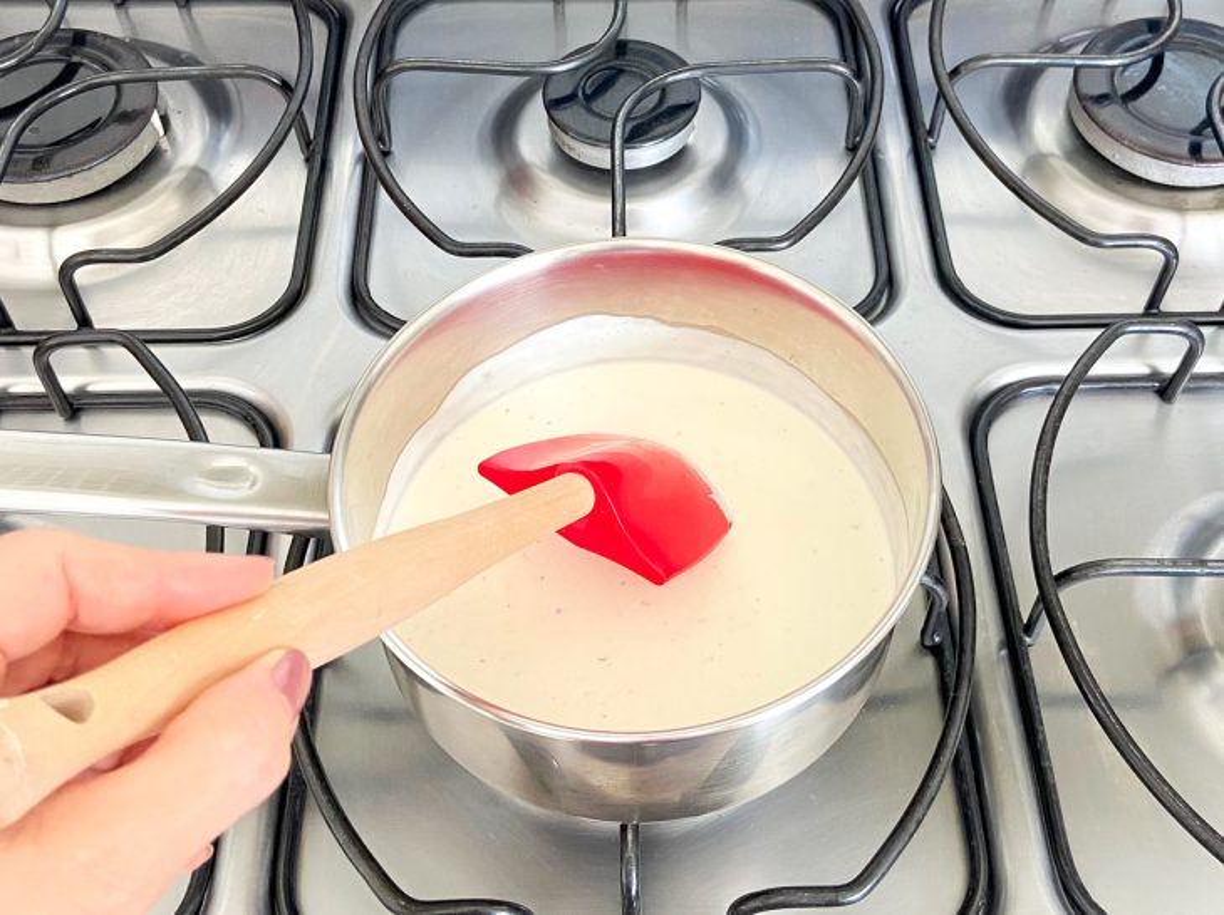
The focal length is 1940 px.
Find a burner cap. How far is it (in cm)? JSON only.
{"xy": [602, 101], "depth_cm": 65.7}
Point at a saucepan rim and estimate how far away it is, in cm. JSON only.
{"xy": [689, 731], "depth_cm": 46.4}
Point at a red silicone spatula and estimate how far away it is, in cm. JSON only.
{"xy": [627, 498], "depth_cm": 55.0}
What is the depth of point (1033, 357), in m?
0.61
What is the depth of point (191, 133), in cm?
67.7
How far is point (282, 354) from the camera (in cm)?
61.6
